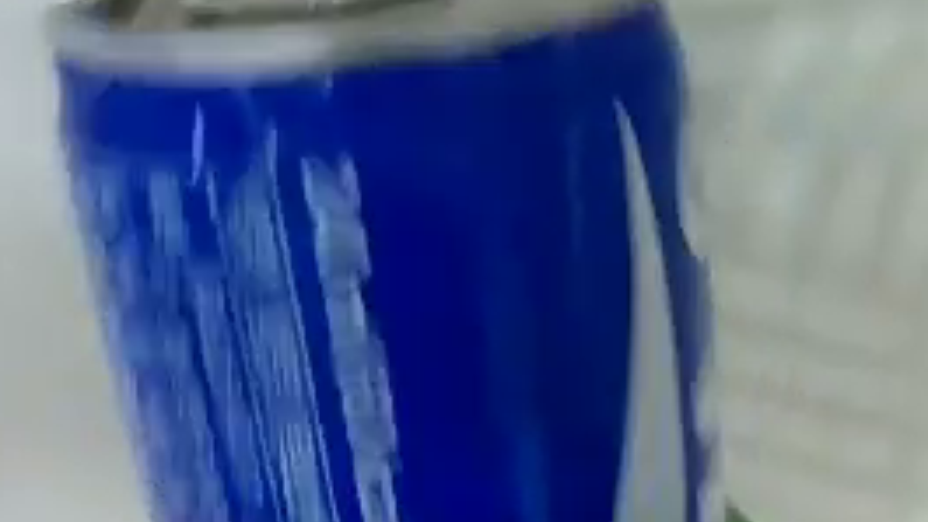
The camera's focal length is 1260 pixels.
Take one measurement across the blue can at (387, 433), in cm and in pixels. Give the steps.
True size: about 4.2 cm
Edges: (140, 471), (701, 385)
Size in pixels = sqrt((701 - 140)^2 + (471 - 385)^2) = 568 px
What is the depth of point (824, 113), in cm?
17.9
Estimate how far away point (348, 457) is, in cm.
8.2
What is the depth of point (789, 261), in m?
0.19
